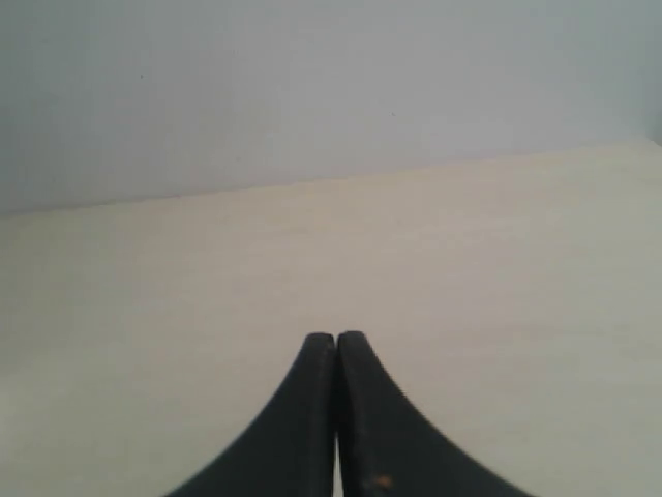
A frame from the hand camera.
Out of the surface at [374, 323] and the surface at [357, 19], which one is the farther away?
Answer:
The surface at [357, 19]
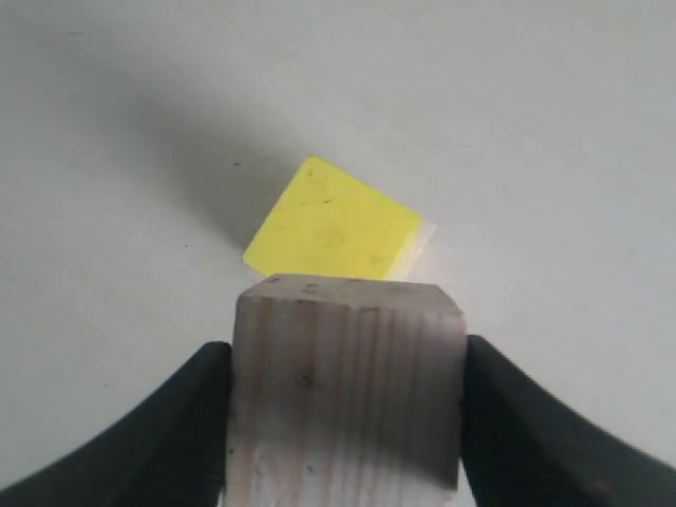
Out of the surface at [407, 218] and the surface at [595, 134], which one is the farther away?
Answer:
The surface at [595, 134]
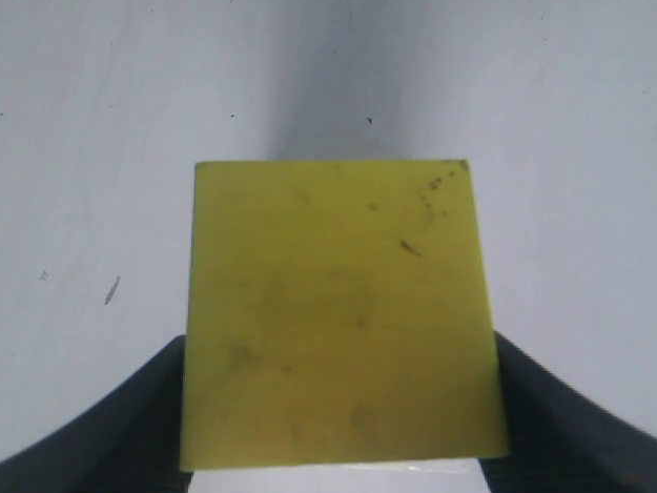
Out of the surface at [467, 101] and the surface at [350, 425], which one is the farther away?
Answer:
The surface at [467, 101]
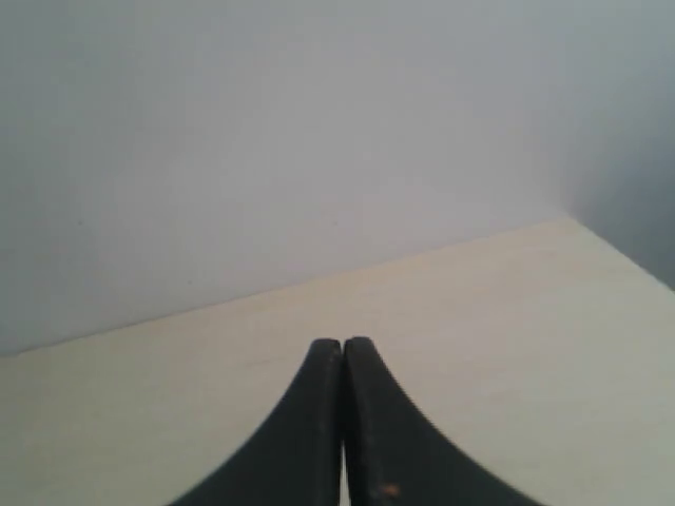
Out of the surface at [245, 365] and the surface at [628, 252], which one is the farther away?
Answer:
The surface at [628, 252]
